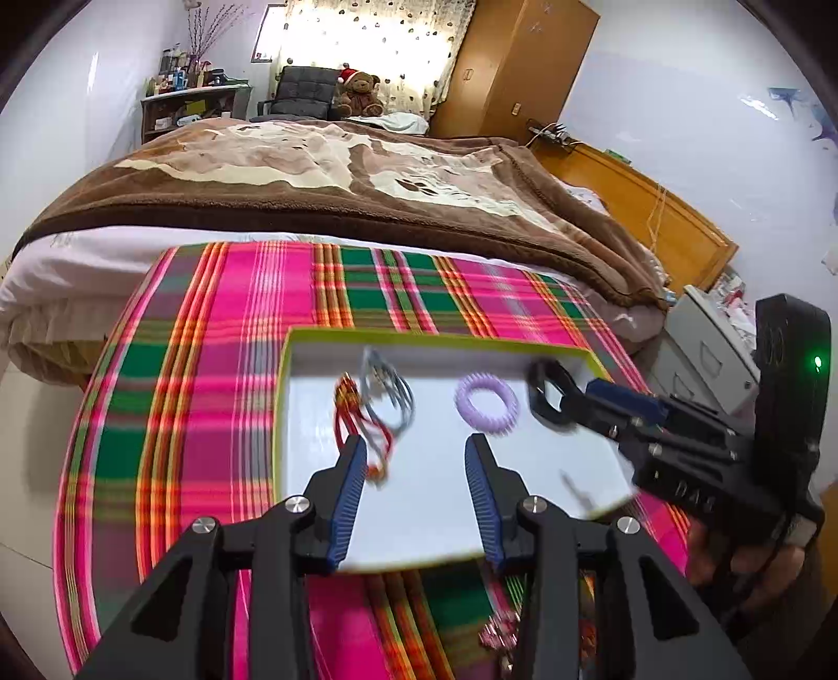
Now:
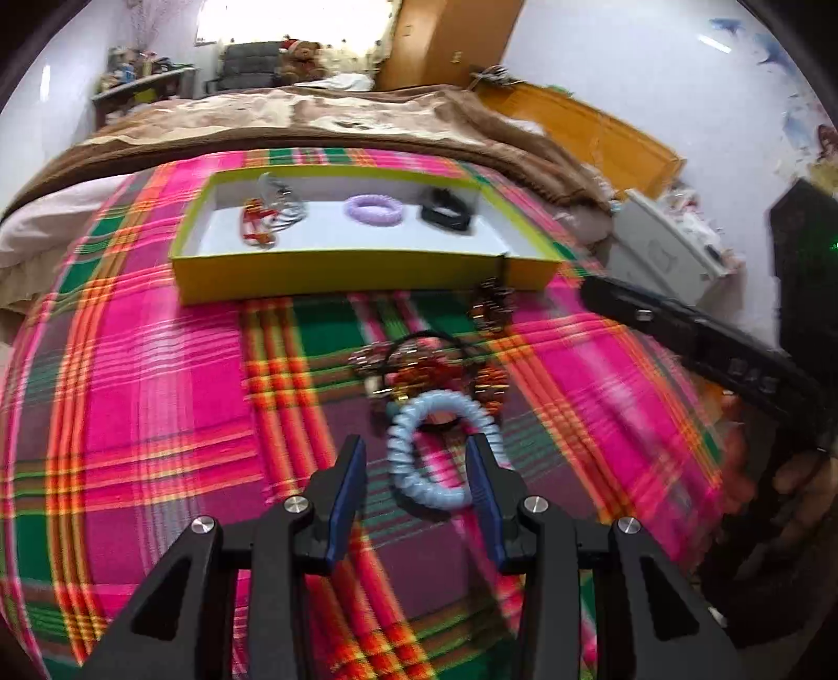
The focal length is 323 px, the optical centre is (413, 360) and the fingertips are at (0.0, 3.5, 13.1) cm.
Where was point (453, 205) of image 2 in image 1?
[560, 379]
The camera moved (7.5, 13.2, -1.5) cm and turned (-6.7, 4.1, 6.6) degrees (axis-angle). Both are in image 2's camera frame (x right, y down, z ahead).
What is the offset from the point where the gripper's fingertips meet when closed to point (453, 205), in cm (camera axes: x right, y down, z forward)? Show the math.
In image 1: (560, 379)
Lens distortion: too large to triangulate
Depth: about 31.0 cm
Right of the camera: about 4.2 cm
Down from the camera: about -16.3 cm
Offset = (right, down, depth) - fingertips = (4.2, -16.3, 31.0) - (0.0, 3.5, 13.1) = (4.2, -19.8, 17.9) cm
Between the fingers? no
